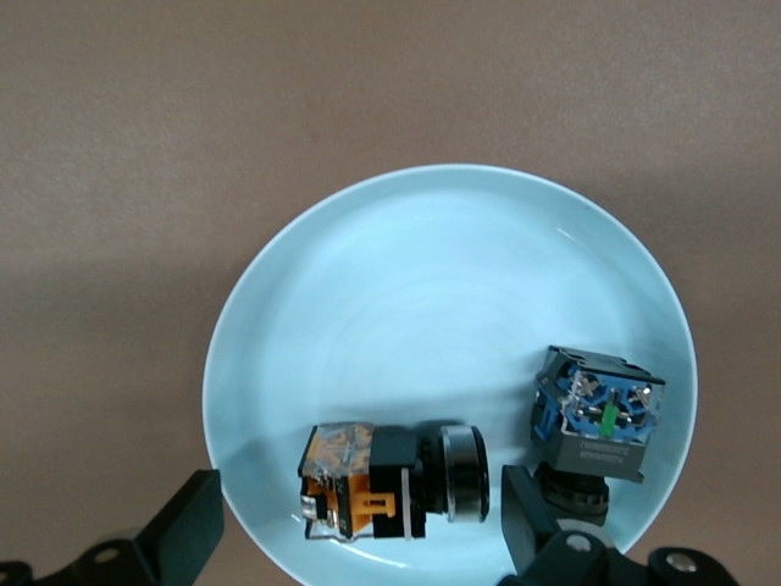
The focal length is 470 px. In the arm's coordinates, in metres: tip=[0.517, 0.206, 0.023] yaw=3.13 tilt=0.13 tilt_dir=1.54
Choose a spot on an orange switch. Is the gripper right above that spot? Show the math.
Orange switch: at (380, 482)
Spot straight below the gripper: (364, 477)
Gap right in the image ≈ 0.006 m
Gap up in the image ≈ -0.002 m
Image right, in the arm's axes = (cos(yaw), sin(yaw)) = (cos(3.13), sin(3.13)) = (-1.000, 0.012)
Image up, in the arm's axes = (-sin(yaw), cos(yaw)) = (-0.012, -1.000)
Move = gap right · image right + gap up · image up = 0.006 · (-1.000, 0.012) + (-0.002) · (-0.012, -1.000) = (-0.006, 0.002) m
New position = tip + move = (0.517, 0.206) + (-0.006, 0.002) = (0.511, 0.208) m
Length of the move = √((-0.006)² + 0.002²) = 0.006 m
Lined up (within 0.02 m)? 0.006 < 0.02, so yes
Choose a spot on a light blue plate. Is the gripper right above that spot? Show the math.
Light blue plate: at (427, 281)
Spot straight below the gripper: (364, 477)
Gap right in the image ≈ 0.024 m
Gap up in the image ≈ 0.062 m
Image right, in the arm's axes = (cos(yaw), sin(yaw)) = (cos(3.13), sin(3.13)) = (-1.000, 0.012)
Image up, in the arm's axes = (-sin(yaw), cos(yaw)) = (-0.012, -1.000)
Move = gap right · image right + gap up · image up = 0.024 · (-1.000, 0.012) + 0.062 · (-0.012, -1.000) = (-0.025, -0.062) m
New position = tip + move = (0.517, 0.206) + (-0.025, -0.062) = (0.492, 0.144) m
Length of the move = √((-0.025)² + (-0.062)²) = 0.067 m
Lined up (within 0.02 m)? 0.067 ≥ 0.02, so no
